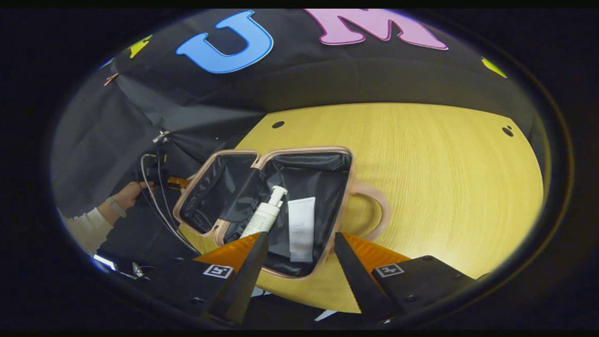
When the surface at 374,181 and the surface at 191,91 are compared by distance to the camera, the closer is the surface at 374,181.
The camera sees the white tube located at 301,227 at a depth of 291 millimeters.
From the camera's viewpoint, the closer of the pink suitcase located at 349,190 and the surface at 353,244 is the surface at 353,244.
